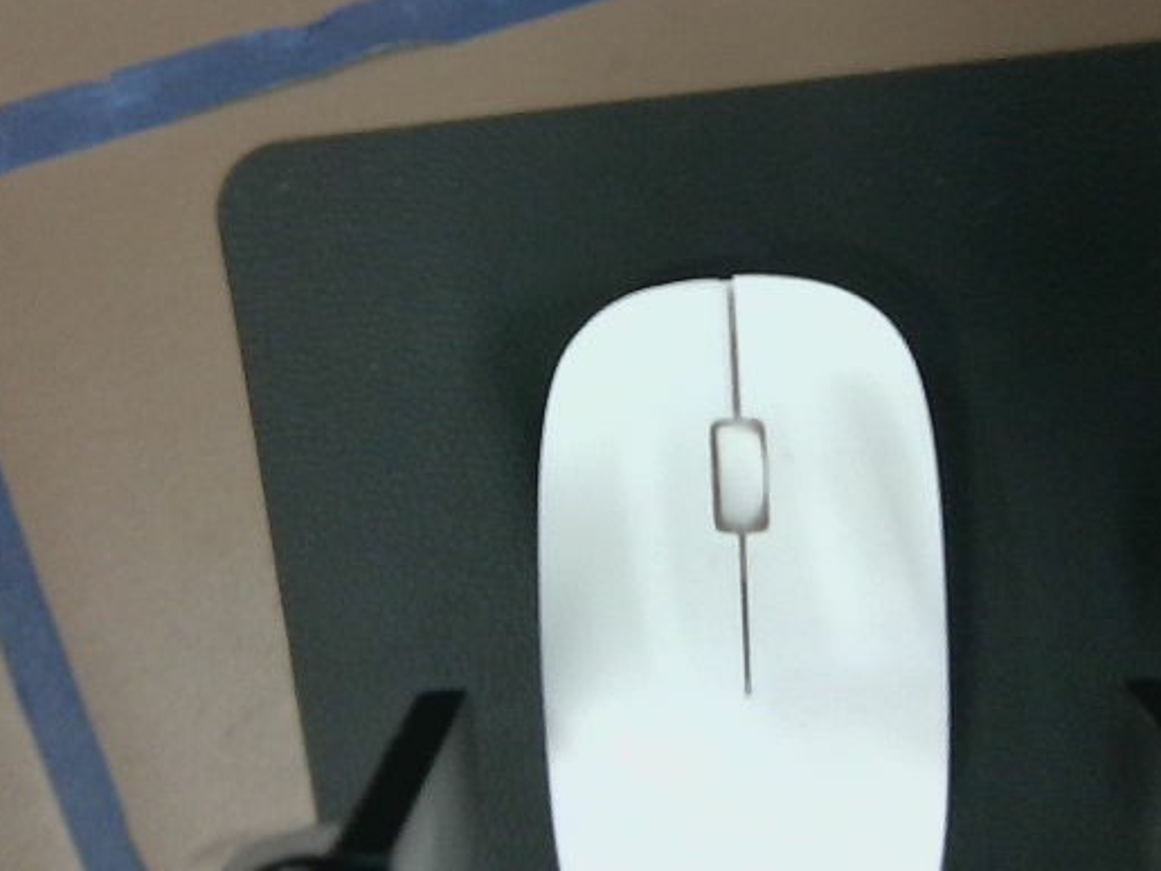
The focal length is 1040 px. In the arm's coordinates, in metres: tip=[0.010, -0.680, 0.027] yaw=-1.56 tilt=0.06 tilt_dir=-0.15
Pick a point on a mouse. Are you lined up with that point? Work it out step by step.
Mouse: pixel (745, 629)
Where the gripper would land: (788, 714)
Gap right in the picture ≈ -0.006 m
Gap up in the picture ≈ 0.014 m
Picture right, in the arm's axes = (cos(yaw), sin(yaw)) = (cos(-1.56), sin(-1.56)) = (0.011, -1.000)
Picture up, in the arm's axes = (-sin(yaw), cos(yaw)) = (1.000, 0.011)
Move = gap right · picture right + gap up · picture up = -0.006 · (0.011, -1.000) + 0.014 · (1.000, 0.011) = (0.014, 0.006) m
Goal = tip + move = (0.010, -0.680) + (0.014, 0.006) = (0.024, -0.674) m
Length of the move = √(0.014² + 0.006²) = 0.015 m
Lined up (within 0.02 m)? 0.015 < 0.02, so yes
